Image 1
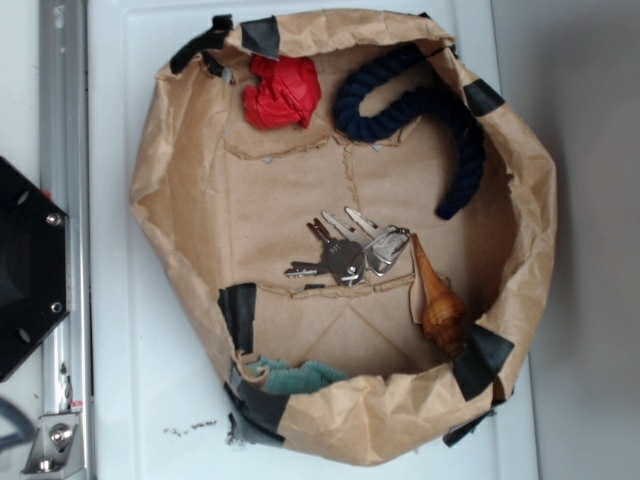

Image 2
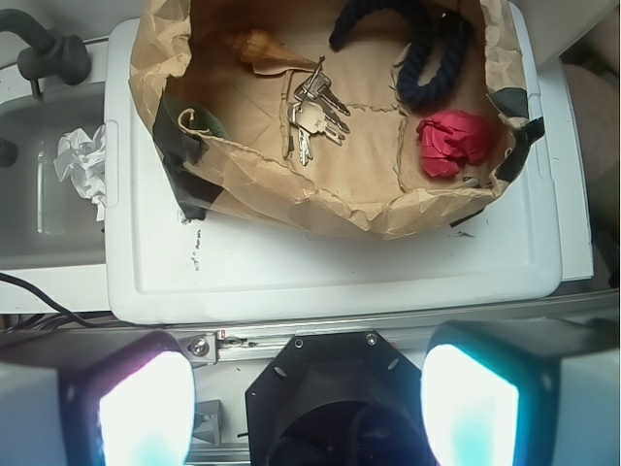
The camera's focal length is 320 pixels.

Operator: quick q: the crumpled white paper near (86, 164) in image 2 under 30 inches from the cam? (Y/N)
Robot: Y
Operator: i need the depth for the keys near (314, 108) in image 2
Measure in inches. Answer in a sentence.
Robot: The keys near (314, 108) in image 2 sits 11.3 inches from the camera.
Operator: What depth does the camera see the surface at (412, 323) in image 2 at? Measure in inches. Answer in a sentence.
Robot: The distance between the lens and the surface at (412, 323) in image 2 is 10.8 inches.
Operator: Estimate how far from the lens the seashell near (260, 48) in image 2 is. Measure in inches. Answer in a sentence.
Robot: The estimated depth of the seashell near (260, 48) in image 2 from the camera is 10.3 inches.
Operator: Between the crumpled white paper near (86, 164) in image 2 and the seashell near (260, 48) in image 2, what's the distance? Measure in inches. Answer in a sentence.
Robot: The actual distance between the crumpled white paper near (86, 164) in image 2 and the seashell near (260, 48) in image 2 is close to 8.3 inches.
